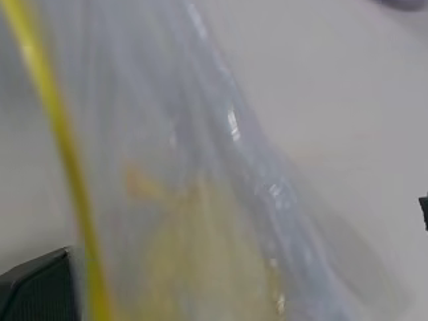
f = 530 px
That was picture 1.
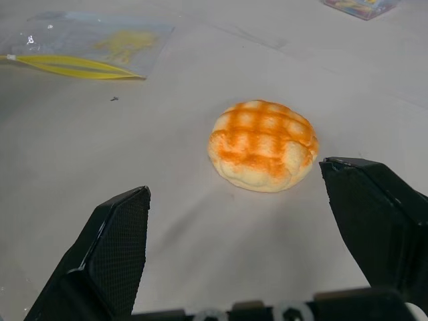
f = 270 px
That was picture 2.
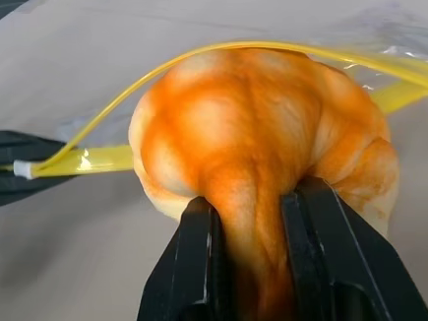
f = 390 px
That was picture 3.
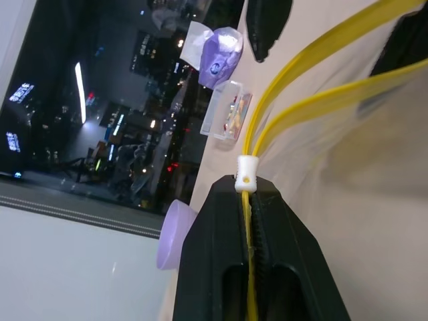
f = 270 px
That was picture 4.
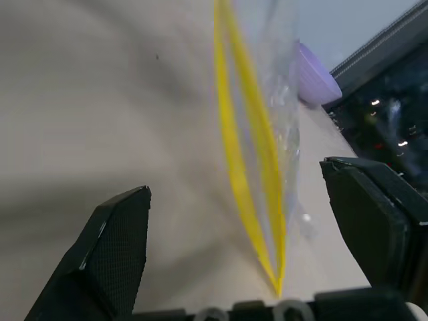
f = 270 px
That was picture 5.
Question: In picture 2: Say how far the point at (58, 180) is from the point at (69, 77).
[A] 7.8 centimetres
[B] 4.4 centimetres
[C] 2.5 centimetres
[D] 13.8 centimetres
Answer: [D]

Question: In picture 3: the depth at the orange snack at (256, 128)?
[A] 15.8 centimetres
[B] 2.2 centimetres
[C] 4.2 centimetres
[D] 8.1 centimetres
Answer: [D]

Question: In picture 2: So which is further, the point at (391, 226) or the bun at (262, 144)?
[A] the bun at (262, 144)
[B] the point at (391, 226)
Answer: [A]

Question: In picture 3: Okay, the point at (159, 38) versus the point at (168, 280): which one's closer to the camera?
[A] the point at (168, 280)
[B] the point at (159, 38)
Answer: [A]

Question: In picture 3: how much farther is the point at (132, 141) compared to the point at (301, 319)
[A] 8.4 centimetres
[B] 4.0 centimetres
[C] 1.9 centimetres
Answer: [B]

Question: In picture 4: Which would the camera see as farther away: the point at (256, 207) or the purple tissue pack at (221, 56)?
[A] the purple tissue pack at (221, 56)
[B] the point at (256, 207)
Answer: [A]

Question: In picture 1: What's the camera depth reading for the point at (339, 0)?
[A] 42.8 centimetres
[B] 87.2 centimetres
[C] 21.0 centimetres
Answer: [A]

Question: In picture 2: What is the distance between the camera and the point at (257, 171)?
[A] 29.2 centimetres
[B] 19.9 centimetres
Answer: [B]

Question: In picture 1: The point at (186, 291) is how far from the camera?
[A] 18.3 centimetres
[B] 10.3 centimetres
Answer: [A]

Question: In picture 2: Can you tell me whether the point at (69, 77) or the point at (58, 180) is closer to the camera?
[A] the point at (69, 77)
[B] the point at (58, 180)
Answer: [B]

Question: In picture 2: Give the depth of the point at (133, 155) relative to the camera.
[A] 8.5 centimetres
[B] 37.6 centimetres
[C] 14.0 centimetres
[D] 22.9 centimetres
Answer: [D]

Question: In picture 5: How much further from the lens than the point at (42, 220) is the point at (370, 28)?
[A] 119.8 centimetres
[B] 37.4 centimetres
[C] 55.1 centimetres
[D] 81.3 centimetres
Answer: [C]

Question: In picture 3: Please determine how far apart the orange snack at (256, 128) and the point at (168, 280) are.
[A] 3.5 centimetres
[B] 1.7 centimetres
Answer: [A]

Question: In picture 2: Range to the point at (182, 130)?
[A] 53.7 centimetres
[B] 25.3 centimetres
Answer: [B]

